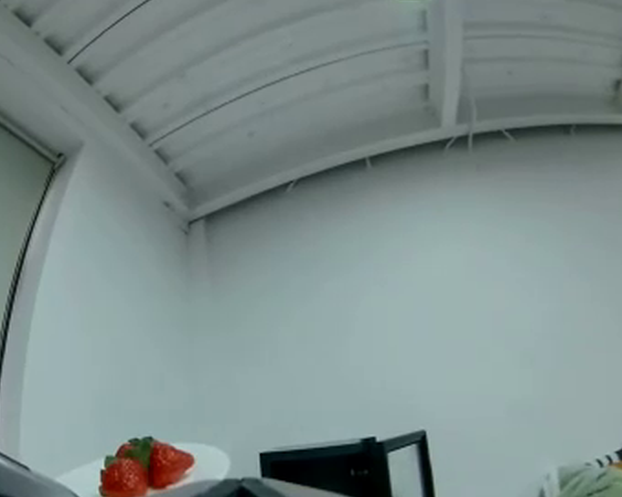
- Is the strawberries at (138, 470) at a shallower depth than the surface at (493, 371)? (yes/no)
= yes
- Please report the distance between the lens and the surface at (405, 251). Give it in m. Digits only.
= 1.780
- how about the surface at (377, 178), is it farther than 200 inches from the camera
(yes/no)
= no
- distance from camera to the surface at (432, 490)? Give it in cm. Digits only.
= 81.3
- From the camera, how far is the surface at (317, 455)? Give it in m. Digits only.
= 0.733
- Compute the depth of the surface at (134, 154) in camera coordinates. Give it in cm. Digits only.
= 159.5
